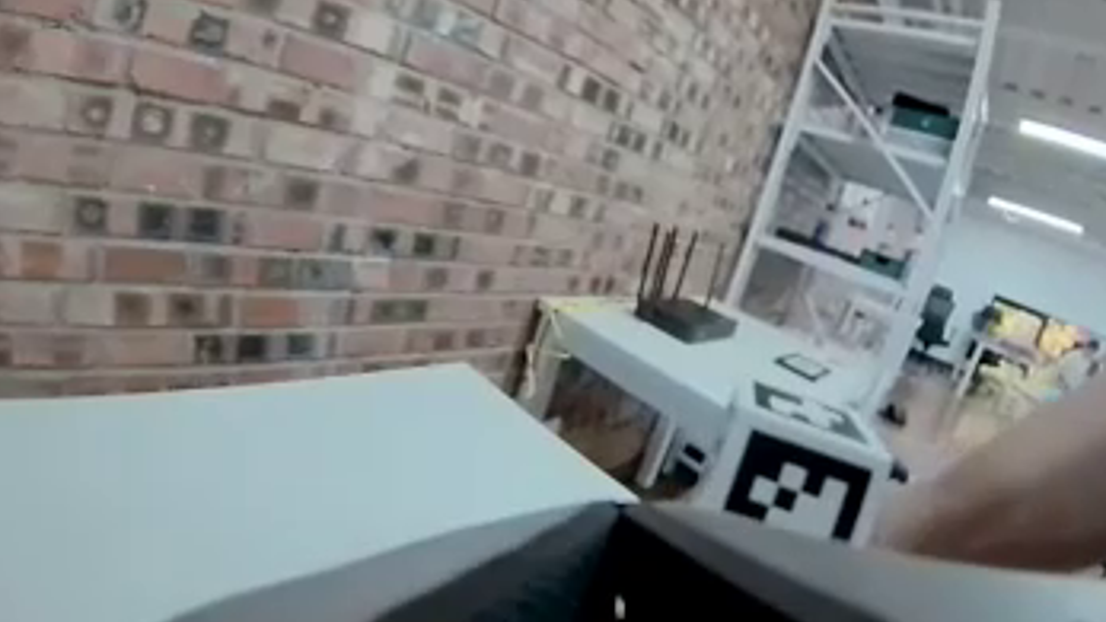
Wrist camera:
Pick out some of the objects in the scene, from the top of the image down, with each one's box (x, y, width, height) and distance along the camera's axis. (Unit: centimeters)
- black wireless router: [634, 223, 102, 121]; 110.1 cm
- black office chair: [912, 284, 44, 76]; 417.1 cm
- white marker cube: [692, 383, 200, 162]; 16.8 cm

